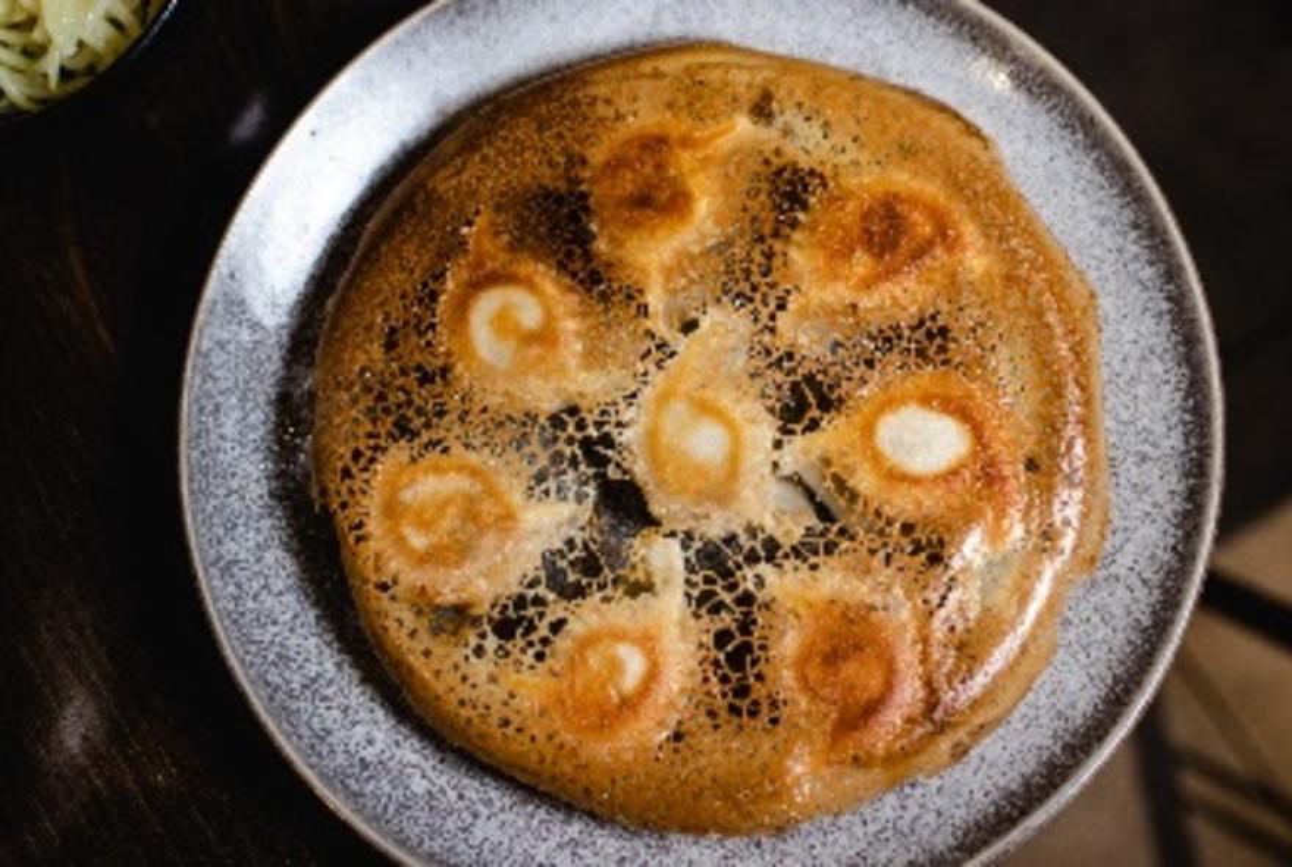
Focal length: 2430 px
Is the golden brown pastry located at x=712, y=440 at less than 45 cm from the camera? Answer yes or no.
no
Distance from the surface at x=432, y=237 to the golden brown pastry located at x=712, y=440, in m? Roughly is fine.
0.09 m
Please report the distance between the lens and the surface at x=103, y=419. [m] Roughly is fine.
0.66 m
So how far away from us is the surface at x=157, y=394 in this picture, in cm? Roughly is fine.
66 cm
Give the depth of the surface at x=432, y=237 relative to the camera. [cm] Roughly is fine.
64 cm
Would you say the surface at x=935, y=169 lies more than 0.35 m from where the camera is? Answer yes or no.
yes
